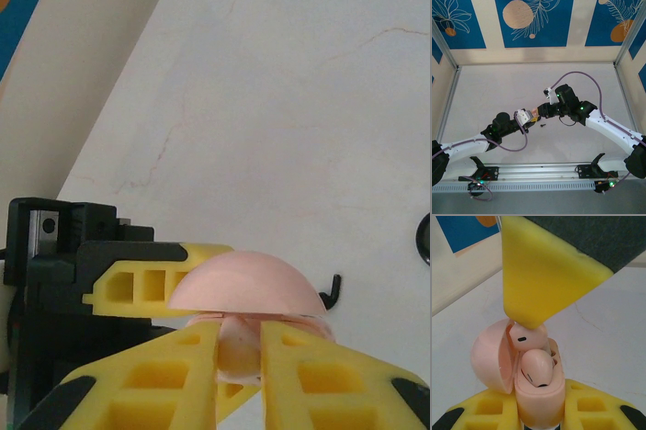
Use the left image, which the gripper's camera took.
the charging case @ <248, 281> forward offset from the fingertips along the approach axis - 0.010m
wrist frame vert delta from the tool axis to the charging case @ <248, 281> - up by 0.011m
